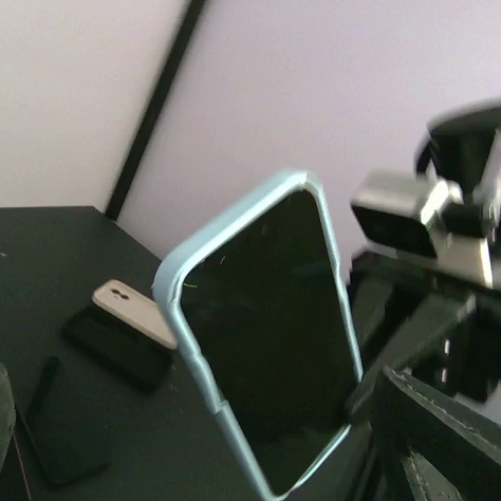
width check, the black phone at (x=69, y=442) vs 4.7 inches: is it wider No
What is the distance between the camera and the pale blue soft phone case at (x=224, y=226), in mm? 132 millimetres
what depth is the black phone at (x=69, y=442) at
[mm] 409 millimetres
